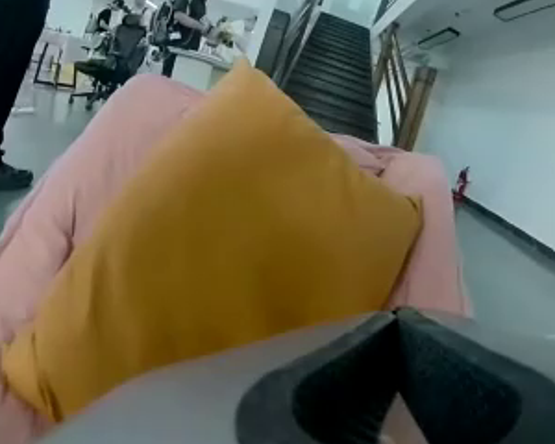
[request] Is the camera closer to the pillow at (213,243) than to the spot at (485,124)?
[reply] yes
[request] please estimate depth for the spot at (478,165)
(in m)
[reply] 2.695
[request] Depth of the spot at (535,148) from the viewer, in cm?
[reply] 179.3
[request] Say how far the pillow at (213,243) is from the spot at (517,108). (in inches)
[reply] 130.0
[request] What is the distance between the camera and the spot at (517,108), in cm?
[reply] 203.9
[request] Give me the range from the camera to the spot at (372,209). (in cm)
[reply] 34.2
